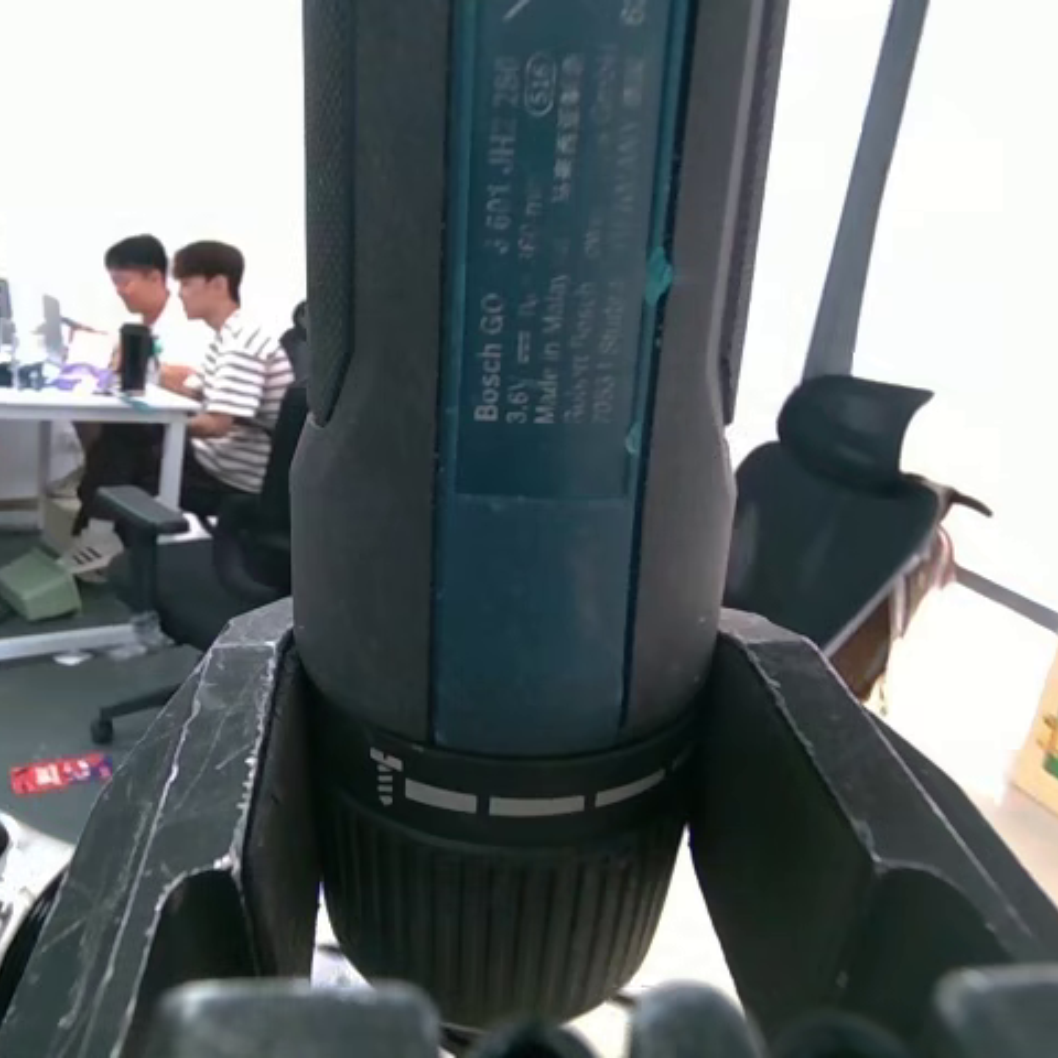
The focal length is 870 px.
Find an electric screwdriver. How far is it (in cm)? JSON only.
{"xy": [534, 192], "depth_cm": 5.8}
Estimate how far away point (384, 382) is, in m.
0.063
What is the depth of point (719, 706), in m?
0.079
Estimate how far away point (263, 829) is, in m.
0.060
